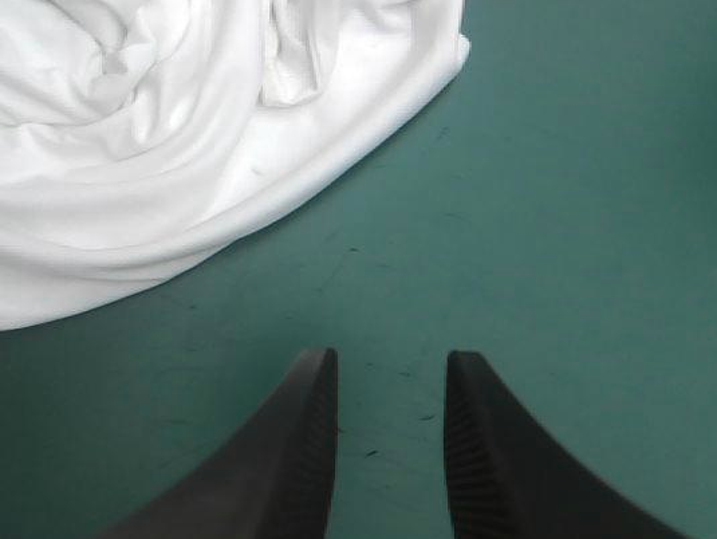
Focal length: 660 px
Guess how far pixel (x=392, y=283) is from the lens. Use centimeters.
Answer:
Maybe 34.2 centimeters.
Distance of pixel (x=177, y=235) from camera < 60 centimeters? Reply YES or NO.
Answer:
YES.
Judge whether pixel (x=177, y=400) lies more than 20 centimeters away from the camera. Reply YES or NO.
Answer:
YES.
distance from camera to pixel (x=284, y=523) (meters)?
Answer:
0.072 meters, roughly.
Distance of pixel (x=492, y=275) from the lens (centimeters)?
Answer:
Around 34.9 centimeters.
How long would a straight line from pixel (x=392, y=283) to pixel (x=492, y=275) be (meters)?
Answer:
Looks like 0.054 meters.
